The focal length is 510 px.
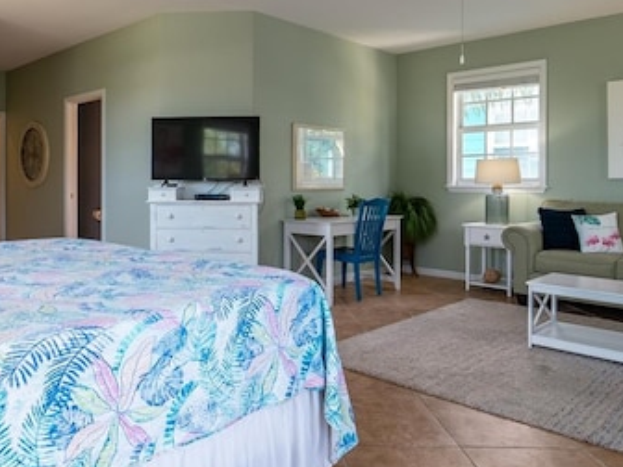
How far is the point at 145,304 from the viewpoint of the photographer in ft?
4.44

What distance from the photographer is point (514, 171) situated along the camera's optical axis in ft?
17.9

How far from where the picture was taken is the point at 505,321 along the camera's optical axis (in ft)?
14.5

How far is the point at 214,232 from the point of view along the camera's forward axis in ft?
14.3

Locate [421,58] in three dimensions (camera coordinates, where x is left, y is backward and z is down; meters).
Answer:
(-1.27, -6.34, -2.13)

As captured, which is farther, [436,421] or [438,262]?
[438,262]

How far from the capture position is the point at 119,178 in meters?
4.94

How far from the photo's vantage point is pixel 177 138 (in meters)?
4.45

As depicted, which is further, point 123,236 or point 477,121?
point 477,121

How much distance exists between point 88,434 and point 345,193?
4829 millimetres

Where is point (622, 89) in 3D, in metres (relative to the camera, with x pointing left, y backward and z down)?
(-2.77, -5.20, -1.35)

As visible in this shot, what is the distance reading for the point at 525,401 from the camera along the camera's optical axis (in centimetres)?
288

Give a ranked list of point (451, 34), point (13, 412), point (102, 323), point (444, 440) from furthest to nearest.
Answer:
point (451, 34)
point (444, 440)
point (102, 323)
point (13, 412)

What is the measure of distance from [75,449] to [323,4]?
4.22m

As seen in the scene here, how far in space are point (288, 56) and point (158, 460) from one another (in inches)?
169

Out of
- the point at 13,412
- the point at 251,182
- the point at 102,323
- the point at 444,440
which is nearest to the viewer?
the point at 13,412

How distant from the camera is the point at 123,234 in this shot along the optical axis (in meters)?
4.94

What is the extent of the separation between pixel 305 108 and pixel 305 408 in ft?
12.6

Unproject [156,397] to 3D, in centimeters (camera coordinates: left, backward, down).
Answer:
(40, -129, 41)

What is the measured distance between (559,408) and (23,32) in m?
5.32

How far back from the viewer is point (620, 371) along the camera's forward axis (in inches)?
132

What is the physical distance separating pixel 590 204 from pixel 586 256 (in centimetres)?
84
